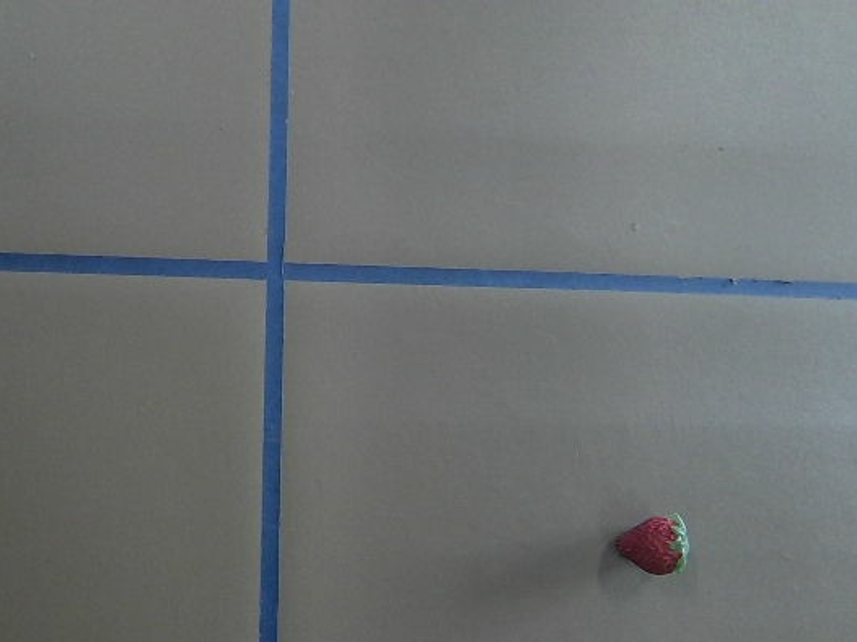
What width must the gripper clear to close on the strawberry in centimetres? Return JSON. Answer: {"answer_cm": 3.5}
